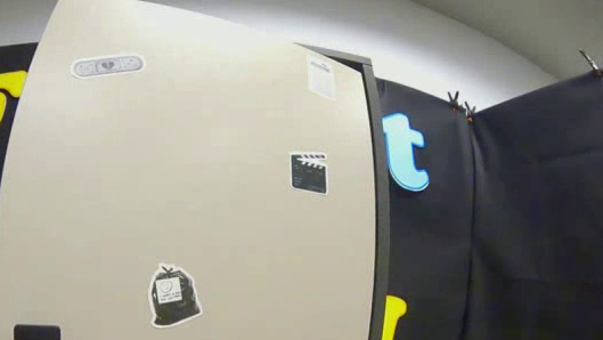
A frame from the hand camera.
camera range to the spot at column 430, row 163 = 116cm
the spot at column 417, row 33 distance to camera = 146cm
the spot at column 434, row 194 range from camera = 112cm
